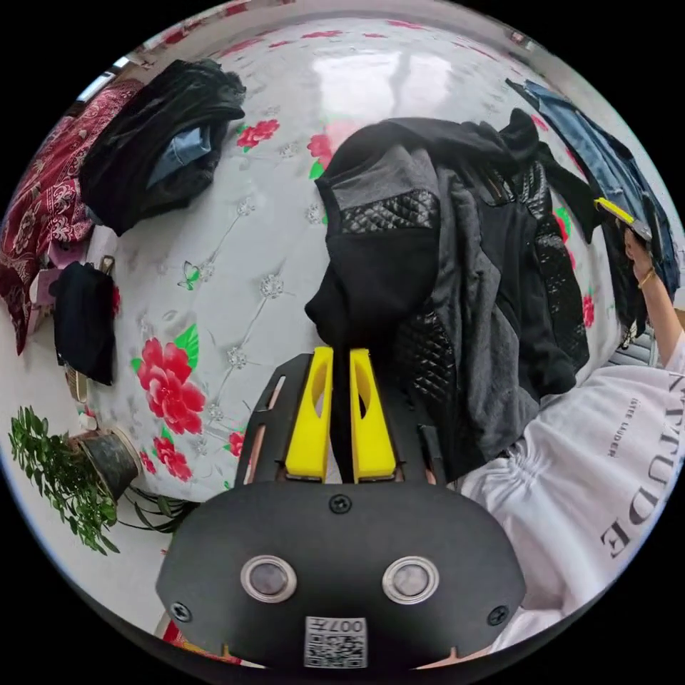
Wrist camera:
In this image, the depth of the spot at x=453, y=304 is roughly 23.1 centimetres.
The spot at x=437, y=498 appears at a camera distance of 4.6 centimetres.
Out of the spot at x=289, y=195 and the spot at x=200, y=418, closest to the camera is the spot at x=289, y=195.
